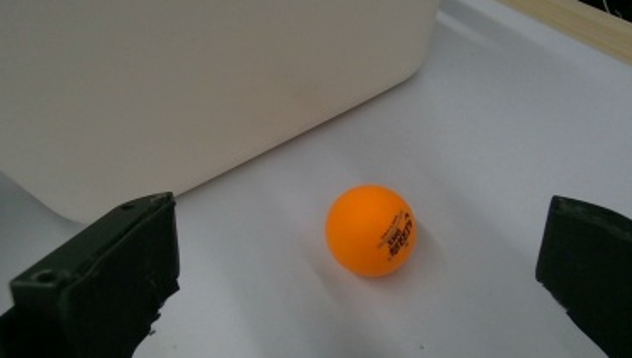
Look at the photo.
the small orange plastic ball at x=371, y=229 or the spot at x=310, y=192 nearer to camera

The small orange plastic ball at x=371, y=229

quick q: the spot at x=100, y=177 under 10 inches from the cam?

Yes

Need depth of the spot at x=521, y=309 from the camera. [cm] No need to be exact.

16 centimeters

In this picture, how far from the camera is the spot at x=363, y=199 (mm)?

156 millimeters

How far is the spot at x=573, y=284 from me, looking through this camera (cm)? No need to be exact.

8 centimeters

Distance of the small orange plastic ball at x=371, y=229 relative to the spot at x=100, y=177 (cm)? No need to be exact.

12 centimeters

